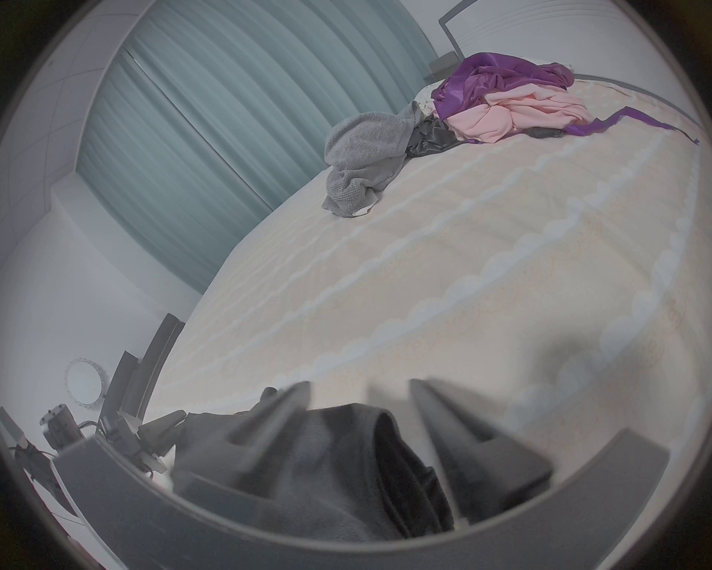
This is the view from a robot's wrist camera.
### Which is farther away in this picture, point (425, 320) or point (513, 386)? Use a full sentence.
Between point (513, 386) and point (425, 320), the one that lies farther from the camera is point (425, 320).

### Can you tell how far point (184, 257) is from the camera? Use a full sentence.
Point (184, 257) appears at a camera distance of 169.8 centimeters.

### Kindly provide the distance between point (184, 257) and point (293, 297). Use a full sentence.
The 3D distance between point (184, 257) and point (293, 297) comes to 236.5 centimeters.

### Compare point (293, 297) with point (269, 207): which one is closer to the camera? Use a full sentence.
Point (293, 297) and point (269, 207) differ in depth, and the closer of them is point (293, 297).

